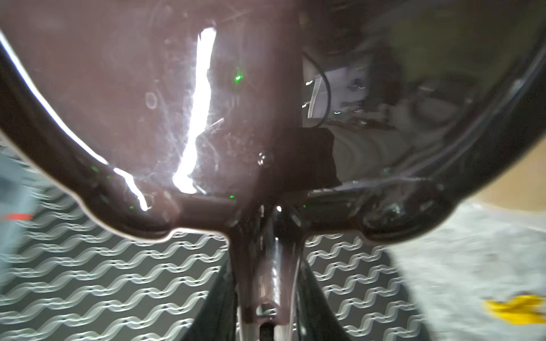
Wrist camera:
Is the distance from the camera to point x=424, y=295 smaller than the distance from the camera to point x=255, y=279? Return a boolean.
false

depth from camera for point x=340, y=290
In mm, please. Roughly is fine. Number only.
505

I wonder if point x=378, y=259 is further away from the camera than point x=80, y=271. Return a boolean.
true

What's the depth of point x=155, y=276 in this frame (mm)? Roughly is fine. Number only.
472

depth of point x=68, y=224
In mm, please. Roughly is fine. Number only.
513

